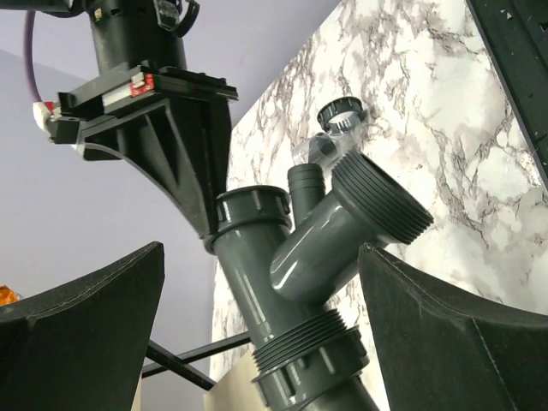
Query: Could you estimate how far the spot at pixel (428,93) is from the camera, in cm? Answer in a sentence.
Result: In this image, the depth of the spot at pixel (428,93) is roughly 41.9 centimeters.
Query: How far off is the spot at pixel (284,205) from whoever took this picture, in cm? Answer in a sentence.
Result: From the lens, the spot at pixel (284,205) is about 21.6 centimeters away.
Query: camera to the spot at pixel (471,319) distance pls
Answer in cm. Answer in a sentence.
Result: The range from the camera to the spot at pixel (471,319) is 6.8 centimeters.
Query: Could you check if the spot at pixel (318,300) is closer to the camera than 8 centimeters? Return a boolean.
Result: false
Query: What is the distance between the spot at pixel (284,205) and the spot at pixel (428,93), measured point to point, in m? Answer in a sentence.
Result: From the spot at pixel (284,205) to the spot at pixel (428,93) it is 0.311 meters.
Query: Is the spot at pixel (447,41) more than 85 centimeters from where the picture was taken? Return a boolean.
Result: false
